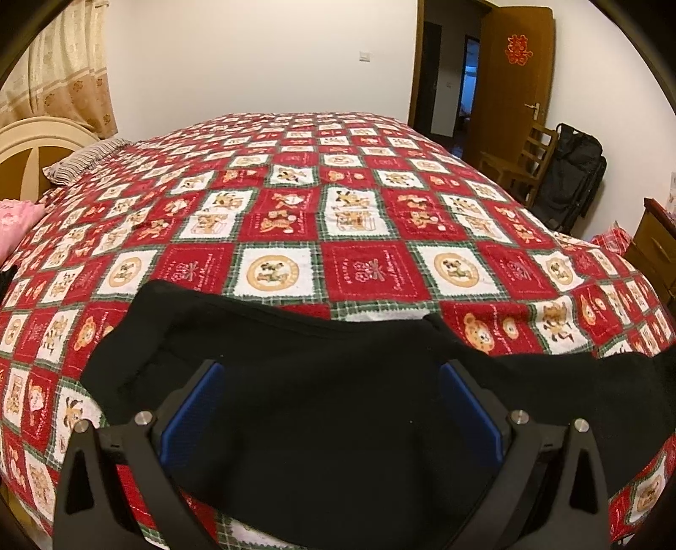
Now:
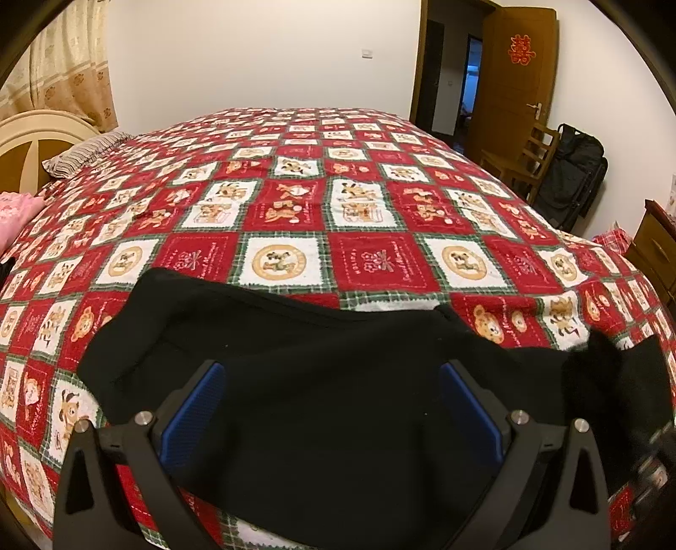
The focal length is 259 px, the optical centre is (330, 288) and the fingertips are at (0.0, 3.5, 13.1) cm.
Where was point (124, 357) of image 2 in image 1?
[126, 366]
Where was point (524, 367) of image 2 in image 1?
[517, 373]
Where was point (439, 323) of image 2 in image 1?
[428, 333]
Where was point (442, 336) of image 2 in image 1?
[431, 346]
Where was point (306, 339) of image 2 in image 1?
[297, 350]
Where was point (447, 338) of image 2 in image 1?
[436, 347]
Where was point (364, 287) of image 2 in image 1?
[355, 296]
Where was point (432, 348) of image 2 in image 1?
[424, 356]
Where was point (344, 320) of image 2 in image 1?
[337, 331]
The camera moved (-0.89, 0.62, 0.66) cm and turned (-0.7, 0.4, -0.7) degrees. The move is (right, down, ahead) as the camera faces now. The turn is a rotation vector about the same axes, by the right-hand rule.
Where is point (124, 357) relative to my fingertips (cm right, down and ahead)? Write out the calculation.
Match in image 1: (126, 366)
Lens distortion: too large to triangulate
Depth by eye ≈ 13.8 cm
Right of the camera ≈ -14.8 cm
Down from the camera ≈ 4.9 cm
From the fingertips = (right, down, depth) - fingertips = (-14.8, 4.9, 13.8) - (0.0, 3.5, 13.1) = (-14.8, 1.4, 0.7) cm
Between the fingers? no
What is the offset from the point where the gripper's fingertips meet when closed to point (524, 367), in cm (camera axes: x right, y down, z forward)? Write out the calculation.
Match in image 1: (517, 373)
Lens distortion: too large to triangulate
Depth by eye ≈ 14.2 cm
Right of the camera ≈ 14.0 cm
Down from the camera ≈ 5.6 cm
From the fingertips = (right, down, depth) - fingertips = (14.0, 5.6, 14.2) - (0.0, 3.5, 13.1) = (14.0, 2.1, 1.1) cm
Between the fingers? no
